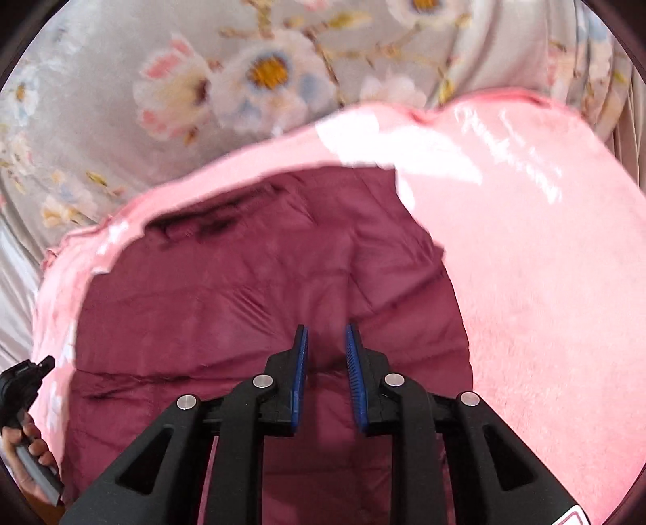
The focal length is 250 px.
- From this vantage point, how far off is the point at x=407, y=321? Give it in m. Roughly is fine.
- 0.15 m
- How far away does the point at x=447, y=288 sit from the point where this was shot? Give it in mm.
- 154 mm
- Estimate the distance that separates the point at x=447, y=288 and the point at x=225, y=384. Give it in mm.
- 167 mm
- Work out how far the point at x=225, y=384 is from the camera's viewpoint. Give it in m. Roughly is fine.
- 0.15 m
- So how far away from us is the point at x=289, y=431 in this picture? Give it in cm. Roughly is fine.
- 6 cm
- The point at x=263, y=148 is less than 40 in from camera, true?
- yes
